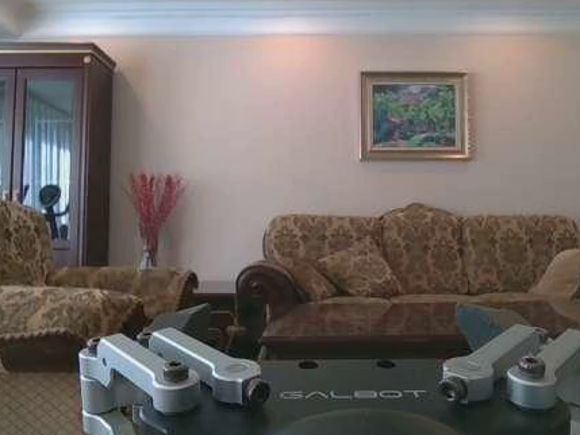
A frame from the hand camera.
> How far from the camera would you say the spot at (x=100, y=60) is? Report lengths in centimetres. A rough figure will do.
367 cm.
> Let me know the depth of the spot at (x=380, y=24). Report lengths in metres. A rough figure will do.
3.90 m.
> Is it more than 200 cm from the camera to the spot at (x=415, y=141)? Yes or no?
Yes.
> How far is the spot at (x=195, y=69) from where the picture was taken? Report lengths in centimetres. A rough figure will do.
393 cm.
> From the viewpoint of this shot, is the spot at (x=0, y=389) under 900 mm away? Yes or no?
No.
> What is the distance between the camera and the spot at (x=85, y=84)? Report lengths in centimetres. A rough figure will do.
352 cm.
